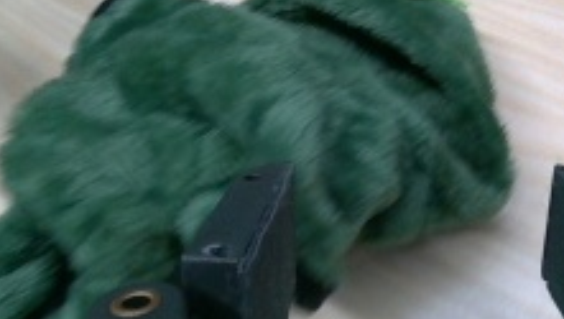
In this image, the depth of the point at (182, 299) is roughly 6.9 cm.
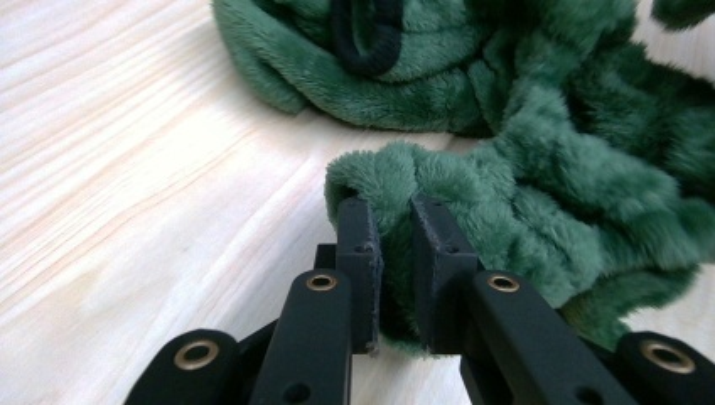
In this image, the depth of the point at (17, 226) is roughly 12.7 cm.
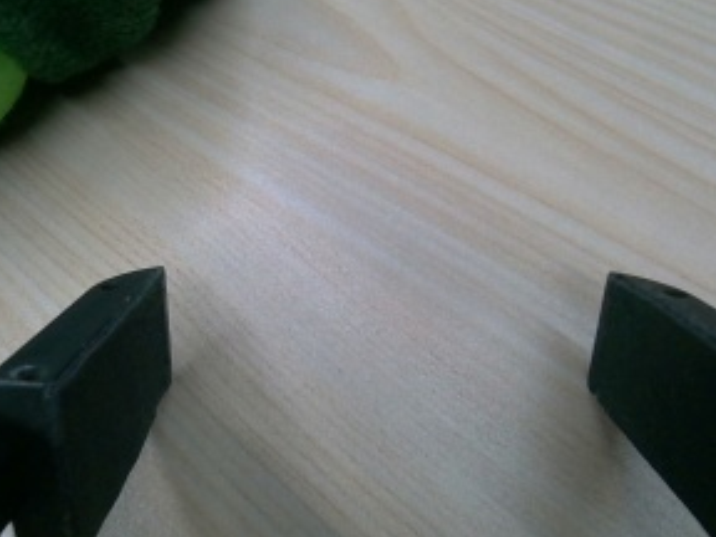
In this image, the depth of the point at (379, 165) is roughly 12.8 cm.
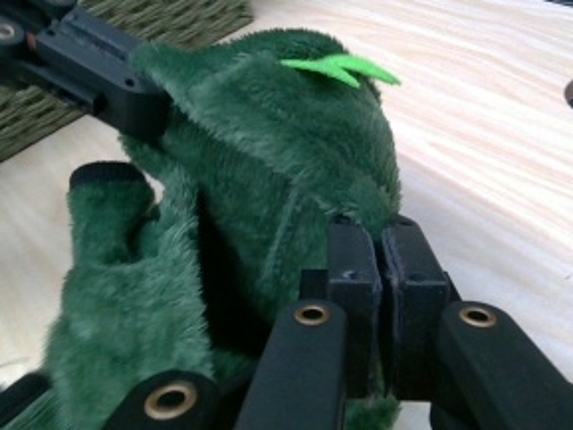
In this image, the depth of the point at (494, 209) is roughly 21.1 cm.
